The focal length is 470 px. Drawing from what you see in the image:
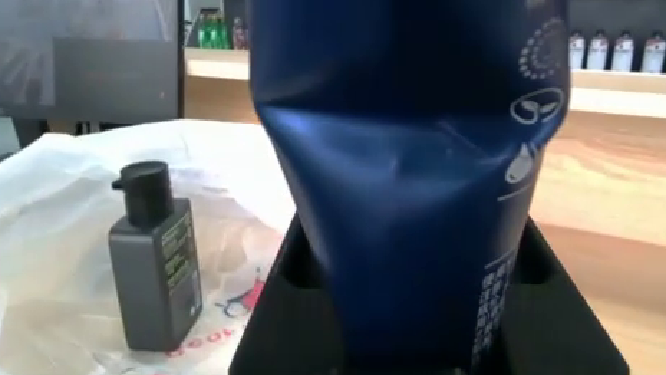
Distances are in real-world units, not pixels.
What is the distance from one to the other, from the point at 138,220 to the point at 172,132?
86 mm

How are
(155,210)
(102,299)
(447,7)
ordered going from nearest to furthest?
(447,7), (155,210), (102,299)

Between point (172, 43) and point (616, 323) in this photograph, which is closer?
point (616, 323)

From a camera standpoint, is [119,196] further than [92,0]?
No

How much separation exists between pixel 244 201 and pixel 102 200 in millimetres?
112

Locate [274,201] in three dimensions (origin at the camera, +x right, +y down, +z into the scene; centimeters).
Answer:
(-4.8, 1.1, 40.6)

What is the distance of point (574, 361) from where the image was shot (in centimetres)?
6.7

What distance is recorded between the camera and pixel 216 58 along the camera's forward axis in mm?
589

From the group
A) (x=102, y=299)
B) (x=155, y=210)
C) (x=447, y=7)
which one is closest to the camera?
(x=447, y=7)

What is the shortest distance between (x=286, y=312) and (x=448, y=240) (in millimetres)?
34

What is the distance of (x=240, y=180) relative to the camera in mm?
404

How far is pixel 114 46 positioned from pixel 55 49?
0.082m

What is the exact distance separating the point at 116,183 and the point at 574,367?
0.310m

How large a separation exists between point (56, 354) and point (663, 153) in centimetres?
55.8

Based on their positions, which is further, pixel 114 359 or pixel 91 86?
pixel 91 86

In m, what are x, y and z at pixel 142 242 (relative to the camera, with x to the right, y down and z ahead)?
(-0.126, 0.036, 0.326)

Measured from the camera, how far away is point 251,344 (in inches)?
2.90

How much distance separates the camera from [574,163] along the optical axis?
0.490 m

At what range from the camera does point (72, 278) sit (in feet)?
1.321

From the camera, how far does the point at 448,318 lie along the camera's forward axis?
0.063 metres

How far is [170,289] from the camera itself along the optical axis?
34.6cm

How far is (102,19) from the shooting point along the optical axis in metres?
0.590

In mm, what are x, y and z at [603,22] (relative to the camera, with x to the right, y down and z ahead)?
(975, -595, 1595)
